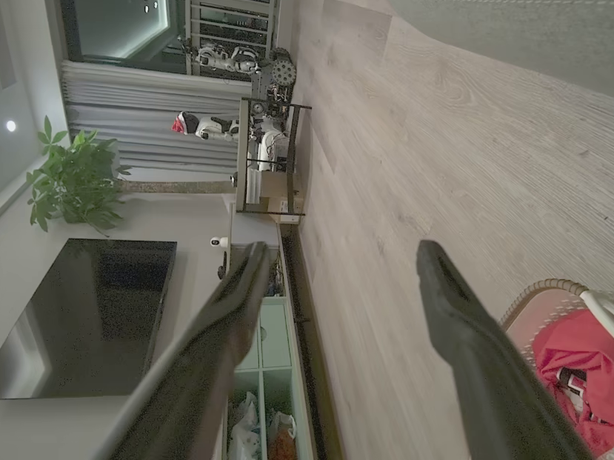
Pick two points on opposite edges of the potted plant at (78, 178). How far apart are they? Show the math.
Real size ≈ 82.5 cm
Edges: (31, 171), (120, 186)
Size in the image = sqrt((120 - 31)^2 + (186 - 171)^2) = 90 px
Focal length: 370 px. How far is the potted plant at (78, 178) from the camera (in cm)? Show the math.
Distance from the camera = focal length * real size / size in the image = 370 * 82.5 / 90 = 339.2 cm
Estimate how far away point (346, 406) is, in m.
1.550
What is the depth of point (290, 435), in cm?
156.4
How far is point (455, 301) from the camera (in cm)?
9.2
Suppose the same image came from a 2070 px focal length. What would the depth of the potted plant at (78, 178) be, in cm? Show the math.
Distance from the camera = focal length * real size / size in the image = 2070 * 82.5 / 90 = 1897.5 cm
